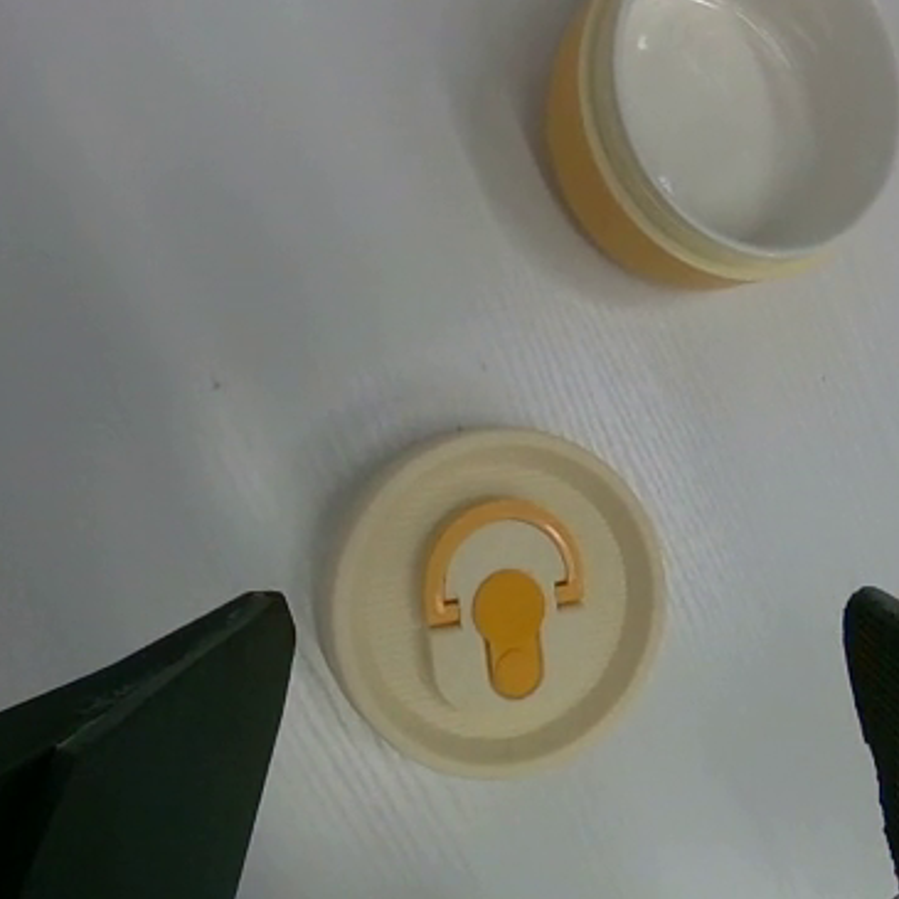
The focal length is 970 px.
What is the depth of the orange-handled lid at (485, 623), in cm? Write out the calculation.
True size ≈ 11.3 cm
Edge pixels: (418, 760), (574, 447)
Size in the image = √((574 − 418)² + (760 − 447)²) = 350 px
Depth = focal length × true size ÷ size in the image = 970 × 11.3 ÷ 350 = 31.3 cm
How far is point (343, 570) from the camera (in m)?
0.294
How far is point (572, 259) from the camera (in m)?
0.335
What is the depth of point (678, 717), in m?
0.356
